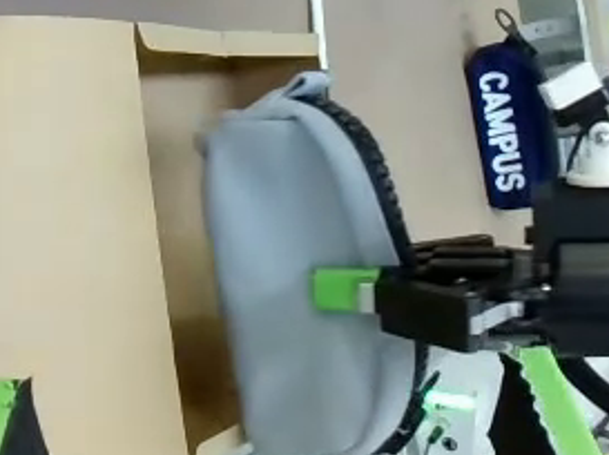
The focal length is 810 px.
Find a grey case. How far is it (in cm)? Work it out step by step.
Location: (284, 259)
Opposite edges: (219, 288), (408, 251)
Size in pixels = √((408 − 219)² + (288 − 251)²) = 193 px
Real size ≈ 10.9 cm
Depth = focal length × real size / size in pixels = 810 × 10.9 / 193 = 45.7 cm
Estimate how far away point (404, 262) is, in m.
0.414
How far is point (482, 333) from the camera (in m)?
0.364
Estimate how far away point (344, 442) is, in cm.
43.2
